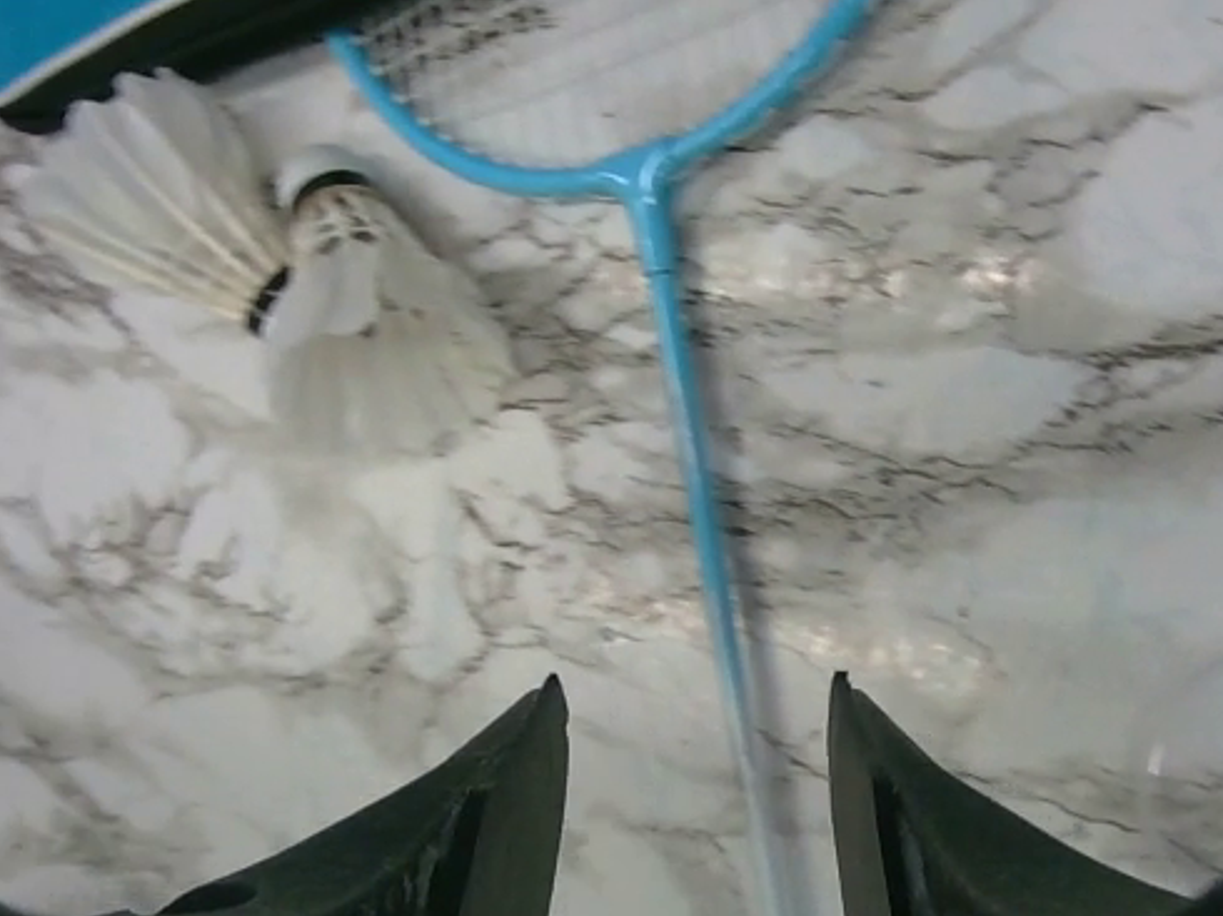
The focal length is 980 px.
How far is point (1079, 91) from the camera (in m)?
0.203
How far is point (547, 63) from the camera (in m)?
0.253
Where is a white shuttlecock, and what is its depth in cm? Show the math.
Position in the image: (393, 358)
Opposite edges: (276, 400), (427, 251)
Apparent size = √((427 - 276)² + (400 - 251)²) = 212 px
Physical size ≈ 5.3 cm
Depth = focal length · physical size / apparent size = 980 · 5.3 / 212 = 24.5 cm
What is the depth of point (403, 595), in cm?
31.5
